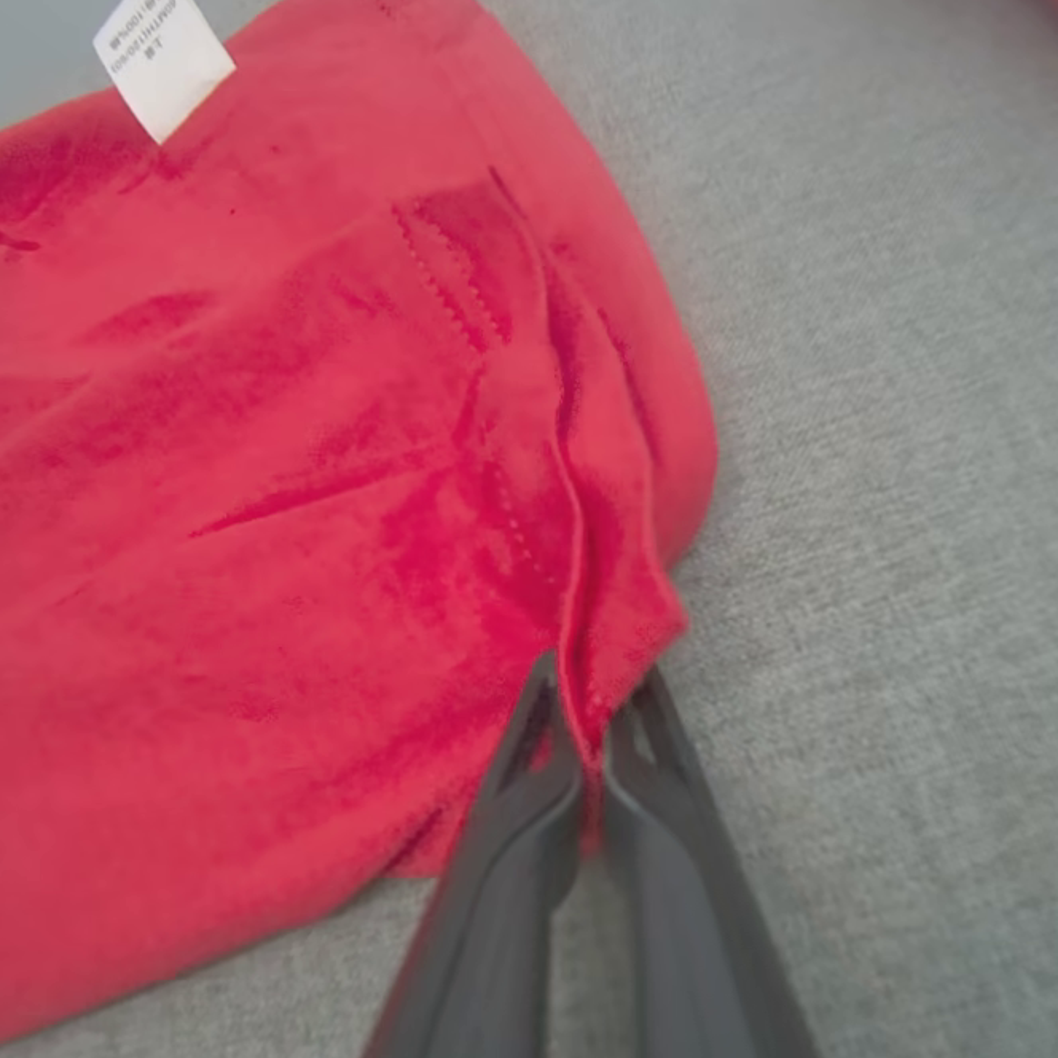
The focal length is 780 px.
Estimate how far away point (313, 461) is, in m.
0.123
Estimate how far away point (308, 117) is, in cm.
16.0
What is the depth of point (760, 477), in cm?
10.9
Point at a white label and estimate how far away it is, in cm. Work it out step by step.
Position in the image: (163, 47)
Opposite edges: (111, 79), (205, 19)
Apparent span = √((205 − 111)² + (79 − 19)²) = 112 px
True span ≈ 2.5 cm
Distance = focal length × true span / apparent span = 780 × 2.5 / 112 = 17.4 cm
